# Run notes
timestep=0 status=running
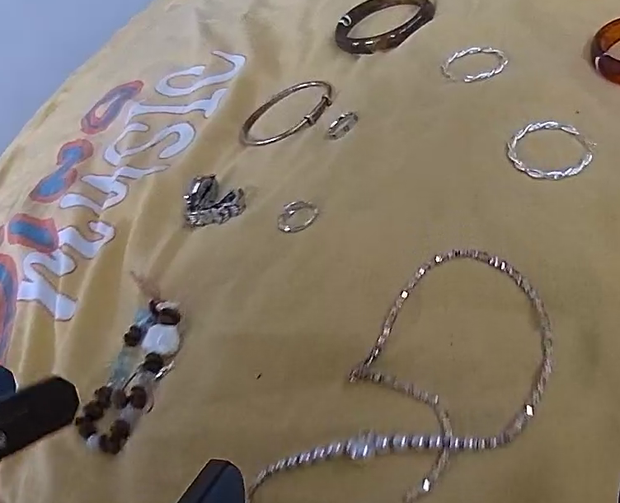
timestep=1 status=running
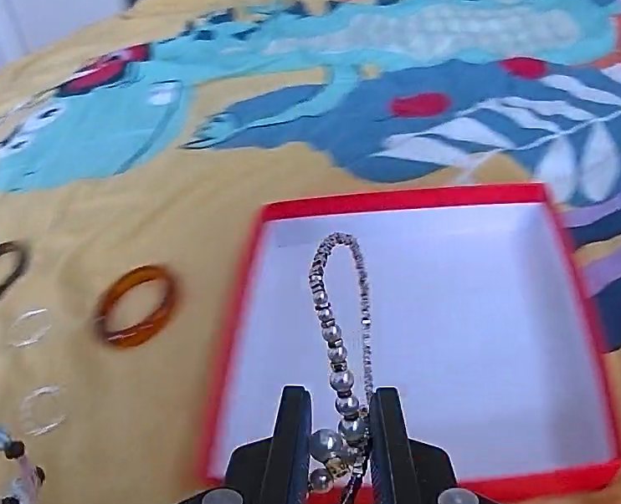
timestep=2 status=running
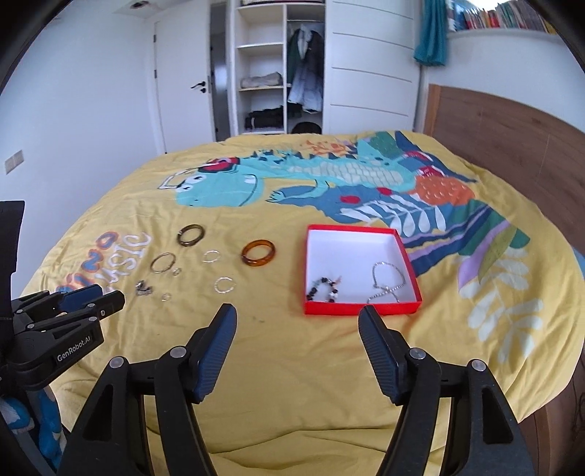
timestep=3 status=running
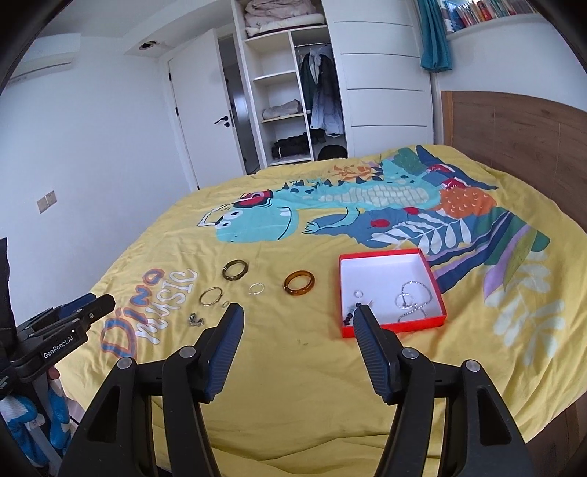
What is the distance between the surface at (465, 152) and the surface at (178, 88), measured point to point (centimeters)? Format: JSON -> {"value_cm": 269.5}
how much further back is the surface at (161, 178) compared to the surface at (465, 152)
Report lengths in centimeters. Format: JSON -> {"value_cm": 96.9}
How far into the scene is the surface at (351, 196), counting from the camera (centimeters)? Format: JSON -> {"value_cm": 85.9}
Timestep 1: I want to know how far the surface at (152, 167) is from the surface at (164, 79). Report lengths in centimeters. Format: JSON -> {"value_cm": 25.0}
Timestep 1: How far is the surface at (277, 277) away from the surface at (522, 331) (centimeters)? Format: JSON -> {"value_cm": 17.0}
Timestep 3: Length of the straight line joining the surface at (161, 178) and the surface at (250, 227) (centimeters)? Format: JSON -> {"value_cm": 187.3}
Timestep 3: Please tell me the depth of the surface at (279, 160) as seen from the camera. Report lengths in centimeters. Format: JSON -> {"value_cm": 179.1}
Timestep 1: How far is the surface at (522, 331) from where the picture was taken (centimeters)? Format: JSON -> {"value_cm": 29.0}
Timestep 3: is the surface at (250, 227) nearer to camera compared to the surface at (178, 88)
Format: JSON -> {"value": true}
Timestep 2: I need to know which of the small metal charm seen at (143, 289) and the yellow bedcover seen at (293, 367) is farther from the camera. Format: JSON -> {"value": "small metal charm"}
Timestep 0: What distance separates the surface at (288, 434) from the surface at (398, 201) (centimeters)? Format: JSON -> {"value_cm": 11.4}
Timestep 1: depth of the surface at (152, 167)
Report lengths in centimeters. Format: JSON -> {"value_cm": 52.1}
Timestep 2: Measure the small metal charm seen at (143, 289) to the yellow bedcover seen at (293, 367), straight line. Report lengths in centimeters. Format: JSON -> {"value_cm": 34.7}
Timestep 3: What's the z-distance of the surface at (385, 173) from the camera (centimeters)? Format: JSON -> {"value_cm": 102.5}
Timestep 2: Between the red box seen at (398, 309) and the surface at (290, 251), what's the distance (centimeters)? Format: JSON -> {"value_cm": 24.9}
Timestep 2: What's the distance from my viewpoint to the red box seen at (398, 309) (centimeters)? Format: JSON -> {"value_cm": 34.5}
